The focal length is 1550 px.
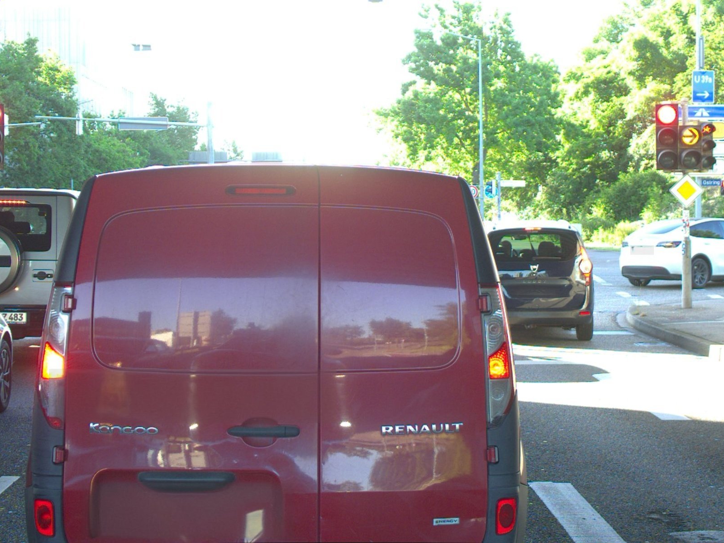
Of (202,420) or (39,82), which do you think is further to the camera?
(39,82)

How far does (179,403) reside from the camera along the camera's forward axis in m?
5.04

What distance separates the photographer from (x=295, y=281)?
5.09m

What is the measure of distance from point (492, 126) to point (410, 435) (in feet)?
226

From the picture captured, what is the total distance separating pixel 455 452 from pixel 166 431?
0.95 m

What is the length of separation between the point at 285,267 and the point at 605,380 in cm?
1128

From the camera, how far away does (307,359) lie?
5.08 metres

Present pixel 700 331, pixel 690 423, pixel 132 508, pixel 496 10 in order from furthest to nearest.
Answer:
pixel 496 10 > pixel 700 331 > pixel 690 423 > pixel 132 508

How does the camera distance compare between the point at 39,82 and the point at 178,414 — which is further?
the point at 39,82

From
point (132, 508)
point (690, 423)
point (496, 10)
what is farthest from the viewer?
point (496, 10)

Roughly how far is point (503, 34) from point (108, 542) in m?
68.9

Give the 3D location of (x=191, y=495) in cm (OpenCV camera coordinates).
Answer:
(-56, 73, 507)

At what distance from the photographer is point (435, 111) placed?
73425 mm

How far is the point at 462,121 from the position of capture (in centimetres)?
7380

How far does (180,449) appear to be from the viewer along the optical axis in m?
5.08

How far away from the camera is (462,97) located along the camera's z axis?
74.9m

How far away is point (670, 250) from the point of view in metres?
35.0

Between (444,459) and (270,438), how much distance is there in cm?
57

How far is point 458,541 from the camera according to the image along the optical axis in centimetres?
512

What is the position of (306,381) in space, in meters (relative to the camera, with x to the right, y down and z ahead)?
(-0.18, 0.36, 5.03)

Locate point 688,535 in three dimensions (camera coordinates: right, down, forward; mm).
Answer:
(1690, 1360, 8056)

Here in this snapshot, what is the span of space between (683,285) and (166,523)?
3243 cm

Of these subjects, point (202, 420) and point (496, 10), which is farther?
point (496, 10)
